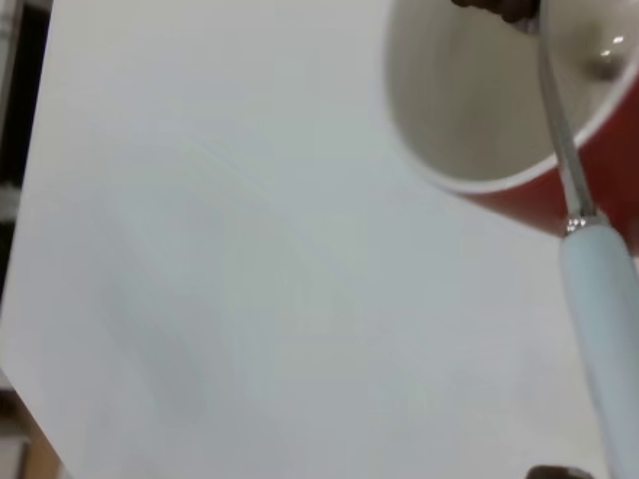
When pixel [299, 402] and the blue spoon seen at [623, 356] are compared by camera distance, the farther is pixel [299, 402].
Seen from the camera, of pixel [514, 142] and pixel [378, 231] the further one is pixel [378, 231].
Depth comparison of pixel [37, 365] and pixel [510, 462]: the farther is pixel [37, 365].
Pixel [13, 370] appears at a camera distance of 708 mm.
